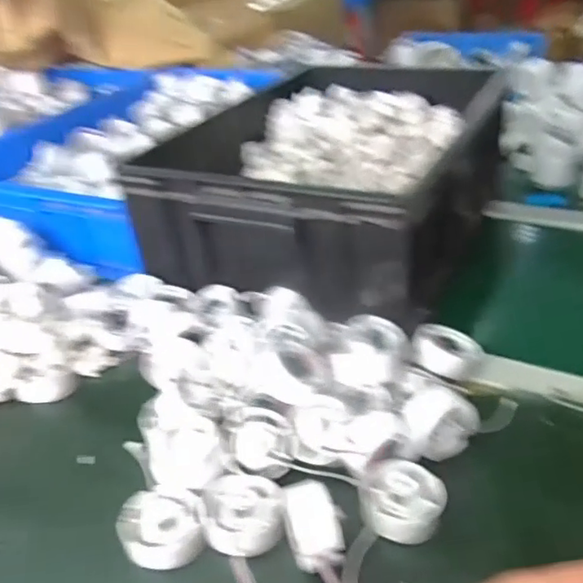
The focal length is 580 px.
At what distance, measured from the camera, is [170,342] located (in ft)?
1.893

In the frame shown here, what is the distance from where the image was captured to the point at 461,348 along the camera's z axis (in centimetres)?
54.0

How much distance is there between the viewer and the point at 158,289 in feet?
2.218

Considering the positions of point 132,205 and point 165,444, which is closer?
point 165,444

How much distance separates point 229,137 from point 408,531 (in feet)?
1.906

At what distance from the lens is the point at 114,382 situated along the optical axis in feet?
2.036

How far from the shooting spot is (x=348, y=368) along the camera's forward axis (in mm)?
506

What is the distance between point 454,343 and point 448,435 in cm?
11.5

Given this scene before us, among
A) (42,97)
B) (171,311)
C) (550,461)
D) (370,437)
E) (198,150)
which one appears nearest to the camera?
(370,437)

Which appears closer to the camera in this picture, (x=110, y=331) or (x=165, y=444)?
(x=165, y=444)

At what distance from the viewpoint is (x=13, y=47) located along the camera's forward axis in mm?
1194

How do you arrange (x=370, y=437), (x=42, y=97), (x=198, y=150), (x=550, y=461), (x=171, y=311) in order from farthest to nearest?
1. (x=42, y=97)
2. (x=198, y=150)
3. (x=171, y=311)
4. (x=550, y=461)
5. (x=370, y=437)

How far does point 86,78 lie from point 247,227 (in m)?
0.922

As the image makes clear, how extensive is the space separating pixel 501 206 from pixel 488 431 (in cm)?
43.0

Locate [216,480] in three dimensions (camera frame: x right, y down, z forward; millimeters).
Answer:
(-58, 146, 453)

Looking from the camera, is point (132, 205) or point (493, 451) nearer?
point (493, 451)

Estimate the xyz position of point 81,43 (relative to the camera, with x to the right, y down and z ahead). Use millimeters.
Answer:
(-458, -542, 1296)

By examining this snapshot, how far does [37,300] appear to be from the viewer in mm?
647

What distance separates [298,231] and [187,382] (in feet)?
0.573

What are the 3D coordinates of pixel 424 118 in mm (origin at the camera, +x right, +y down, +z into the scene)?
(195, -254, 849)

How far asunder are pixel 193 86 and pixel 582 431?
932 millimetres

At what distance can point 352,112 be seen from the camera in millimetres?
846

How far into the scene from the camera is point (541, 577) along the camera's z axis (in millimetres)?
262
